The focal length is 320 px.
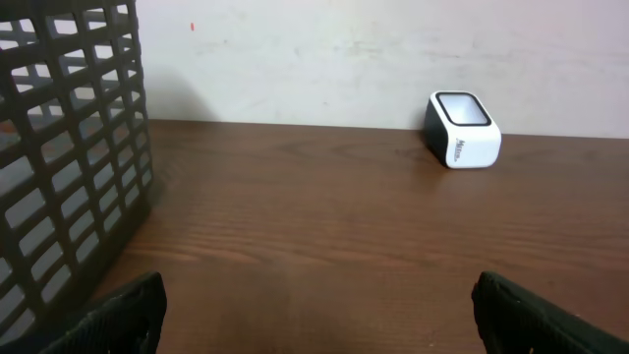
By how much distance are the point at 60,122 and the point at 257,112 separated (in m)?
0.405

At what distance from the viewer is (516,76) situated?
55.5 cm

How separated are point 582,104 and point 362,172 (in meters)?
0.457

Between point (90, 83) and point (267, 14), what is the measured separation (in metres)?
0.342

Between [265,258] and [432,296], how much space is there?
0.537ft

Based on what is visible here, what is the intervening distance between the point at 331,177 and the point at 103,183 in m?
0.278

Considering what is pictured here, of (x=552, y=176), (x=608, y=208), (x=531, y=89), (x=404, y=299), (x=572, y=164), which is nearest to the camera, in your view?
(x=404, y=299)

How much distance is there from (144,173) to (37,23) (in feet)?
0.580

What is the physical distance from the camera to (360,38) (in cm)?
52.2

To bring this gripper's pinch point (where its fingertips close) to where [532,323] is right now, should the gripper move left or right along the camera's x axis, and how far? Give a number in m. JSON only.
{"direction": "right", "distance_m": 0.049}

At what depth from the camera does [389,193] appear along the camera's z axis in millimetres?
431

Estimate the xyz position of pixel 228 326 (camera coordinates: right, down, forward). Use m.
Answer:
(-0.071, 0.121, 0.258)

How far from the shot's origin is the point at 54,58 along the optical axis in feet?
0.642

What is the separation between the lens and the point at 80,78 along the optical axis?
219 mm

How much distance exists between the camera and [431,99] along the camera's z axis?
0.506 m

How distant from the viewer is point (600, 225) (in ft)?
1.289

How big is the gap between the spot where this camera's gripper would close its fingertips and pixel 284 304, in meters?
0.200

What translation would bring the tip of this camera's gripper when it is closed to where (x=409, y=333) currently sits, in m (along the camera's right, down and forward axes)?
(0.077, 0.094, 0.165)

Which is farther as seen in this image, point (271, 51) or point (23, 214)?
point (271, 51)

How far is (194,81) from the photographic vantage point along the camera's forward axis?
56.4 cm

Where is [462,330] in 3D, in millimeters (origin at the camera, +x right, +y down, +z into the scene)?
(122, 128, 265)

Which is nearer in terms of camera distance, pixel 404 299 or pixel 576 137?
pixel 404 299

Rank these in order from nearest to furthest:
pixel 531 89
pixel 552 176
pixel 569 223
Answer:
1. pixel 569 223
2. pixel 552 176
3. pixel 531 89

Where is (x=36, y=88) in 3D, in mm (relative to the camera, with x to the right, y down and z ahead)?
(-164, -52, 185)

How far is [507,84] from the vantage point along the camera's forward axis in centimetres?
56.3

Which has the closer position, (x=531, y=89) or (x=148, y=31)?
(x=148, y=31)

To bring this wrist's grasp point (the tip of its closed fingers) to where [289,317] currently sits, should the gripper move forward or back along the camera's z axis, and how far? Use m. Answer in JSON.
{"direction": "forward", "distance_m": 0.173}
